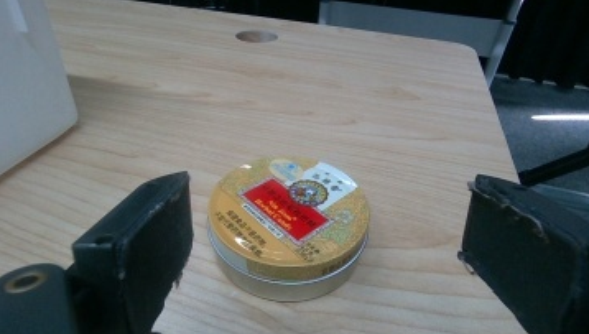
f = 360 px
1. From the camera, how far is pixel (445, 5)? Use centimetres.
Around 171 cm.
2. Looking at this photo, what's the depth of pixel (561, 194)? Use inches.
Close to 47 in.
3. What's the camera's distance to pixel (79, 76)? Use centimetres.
Depth: 31 cm.
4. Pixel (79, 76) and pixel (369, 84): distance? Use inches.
It's about 10 in.
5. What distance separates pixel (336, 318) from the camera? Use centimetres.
14 cm, roughly.
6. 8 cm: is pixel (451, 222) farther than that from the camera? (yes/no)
yes
